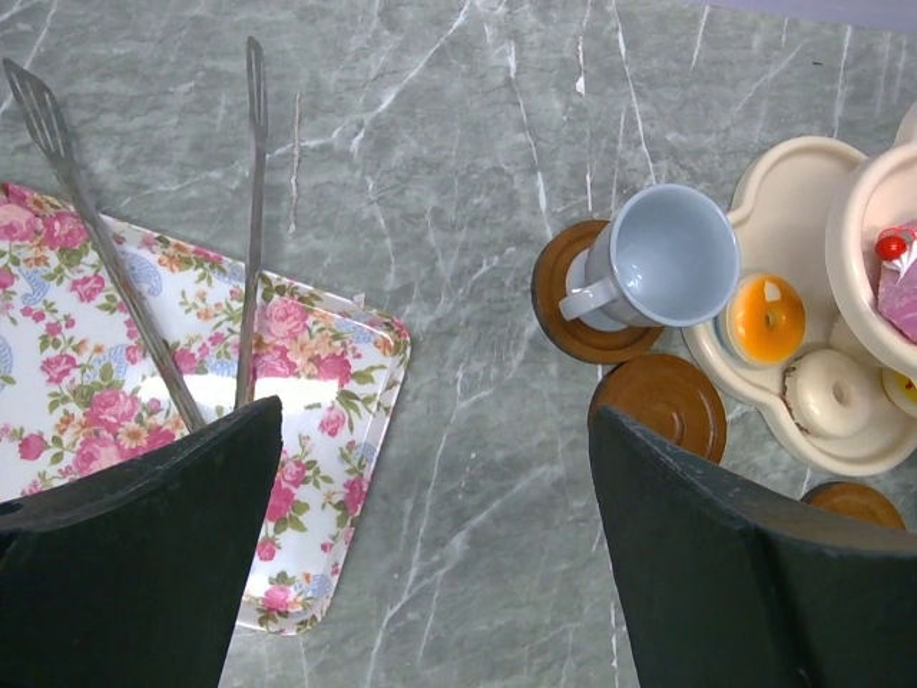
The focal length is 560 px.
The tray at (310, 430) stays where it is. Does the grey-blue mug need to be moved left or right to reach it?
Left.
If the robot picked up the grey-blue mug, which way would it have to carry it in the image to reach the tray at (310, 430), down or up?
Down.
